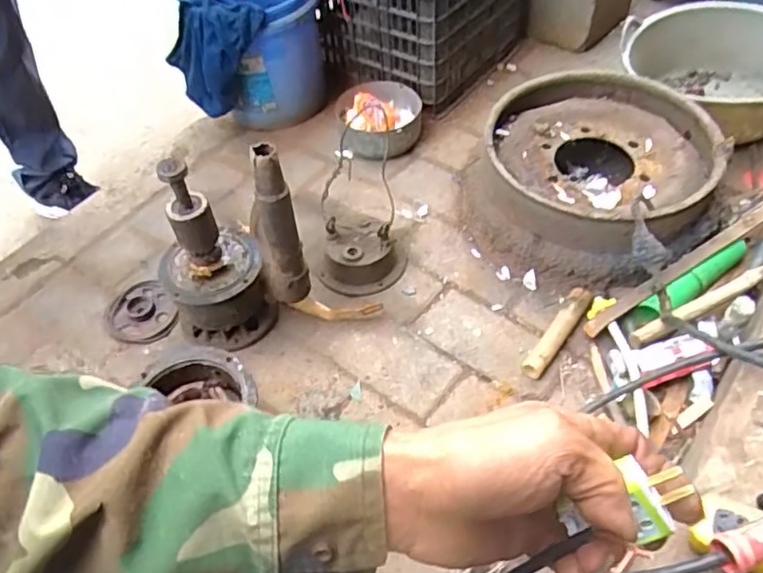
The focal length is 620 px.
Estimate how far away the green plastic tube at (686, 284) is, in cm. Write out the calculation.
Opposite edges: (629, 324), (747, 247)
Real size ≈ 22.5 cm
Size in the image = √((747 − 629)² + (324 − 247)²) = 141 px
Distance = focal length × real size ÷ size in the image = 620 × 22.5 ÷ 141 = 98.9 cm
